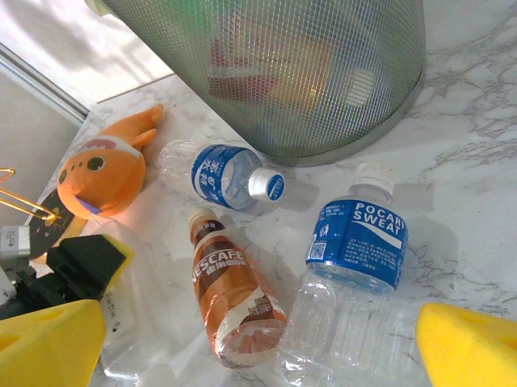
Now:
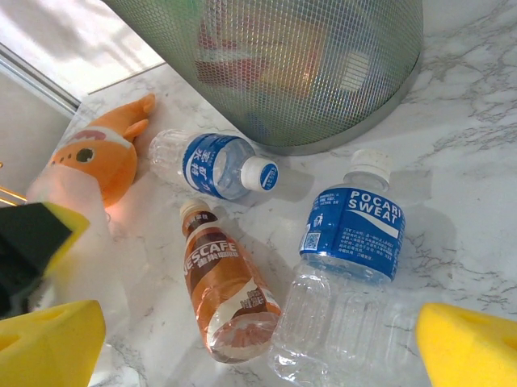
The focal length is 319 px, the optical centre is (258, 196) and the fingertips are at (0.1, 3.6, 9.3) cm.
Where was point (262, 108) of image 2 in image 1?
[270, 121]
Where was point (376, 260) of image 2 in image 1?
[380, 270]
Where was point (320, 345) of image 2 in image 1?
[326, 351]
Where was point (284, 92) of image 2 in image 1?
[292, 107]
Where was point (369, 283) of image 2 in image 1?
[373, 292]
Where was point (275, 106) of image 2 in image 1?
[283, 120]
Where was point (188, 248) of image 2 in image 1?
[197, 256]
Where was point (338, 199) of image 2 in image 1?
[344, 210]
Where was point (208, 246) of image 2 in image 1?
[216, 254]
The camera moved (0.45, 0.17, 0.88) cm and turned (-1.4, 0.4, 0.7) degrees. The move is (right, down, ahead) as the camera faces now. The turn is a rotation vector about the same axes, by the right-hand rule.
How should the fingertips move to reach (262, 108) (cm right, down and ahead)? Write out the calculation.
Match in image 1: (270, 121)
Lens distortion: small
Without the rotation = (270, 121) rotated by (1.4, -0.4, -0.7) degrees = (267, 113)
Disparity in x = 267 − 262 = 5 px, too small to triangulate
Depth ≈ 26.5 cm
Right of the camera = (x − centre x) × depth / focal length = (262 − 258) × 26.5 / 319 = 0.3 cm
Down from the camera = (y − centre y) × depth / focal length = (108 − 196) × 26.5 / 319 = -7.3 cm
Offset = (right, down, depth) − fingertips = (0.3, -7.3, 26.5) − (0.1, 3.6, 9.3) = (0.2, -10.9, 17.2) cm
Would closing now pinch that exact spot? no
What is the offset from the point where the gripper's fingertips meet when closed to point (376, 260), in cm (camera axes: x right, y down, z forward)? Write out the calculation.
Match in image 1: (380, 270)
Lens distortion: small
Without the rotation = (380, 270) rotated by (1.4, -0.4, -0.7) degrees = (378, 260)
Disparity in x = 378 − 376 = 2 px, too small to triangulate
Depth ≈ 18.5 cm
Right of the camera = (x − centre x) × depth / focal length = (376 − 258) × 18.5 / 319 = 6.8 cm
Down from the camera = (y − centre y) × depth / focal length = (260 − 196) × 18.5 / 319 = 3.7 cm
Offset = (right, down, depth) − fingertips = (6.8, 3.7, 18.5) − (0.1, 3.6, 9.3) = (6.7, 0.1, 9.2) cm
Would closing now pinch that exact spot? no
